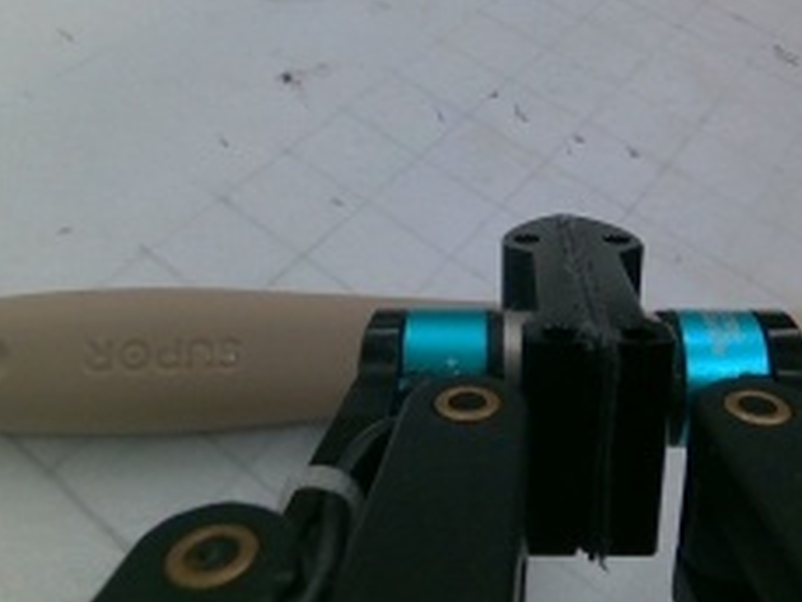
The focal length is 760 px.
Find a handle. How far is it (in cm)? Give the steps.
Position in the image: (99, 362)
Opposite edges: (152, 292), (152, 432)
Size in pixels = 432 - 292 = 140 px
True size ~ 2.3 cm
Depth = focal length * true size / size in pixels = 760 * 2.3 / 140 = 12.5 cm
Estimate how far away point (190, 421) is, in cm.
12.4
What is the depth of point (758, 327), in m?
0.074
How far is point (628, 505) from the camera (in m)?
0.071
